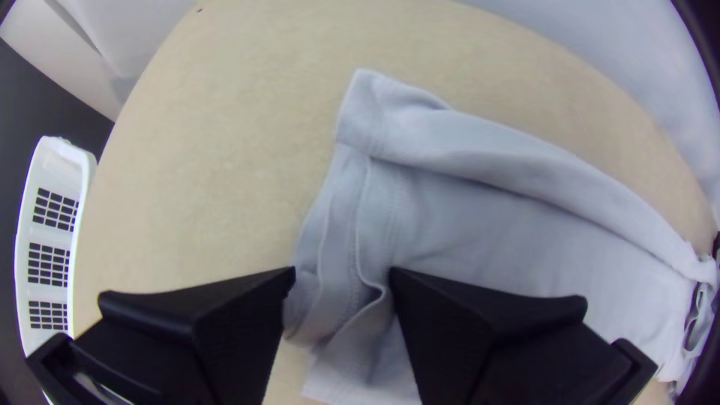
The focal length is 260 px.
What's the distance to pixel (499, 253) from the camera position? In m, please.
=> about 0.101 metres
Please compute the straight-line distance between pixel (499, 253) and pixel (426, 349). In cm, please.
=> about 6.1 centimetres
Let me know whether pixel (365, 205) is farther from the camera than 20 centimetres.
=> no
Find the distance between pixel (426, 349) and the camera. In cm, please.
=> about 6.8 centimetres
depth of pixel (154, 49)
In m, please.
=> about 0.178 metres
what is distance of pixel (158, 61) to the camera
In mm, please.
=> about 170 millimetres
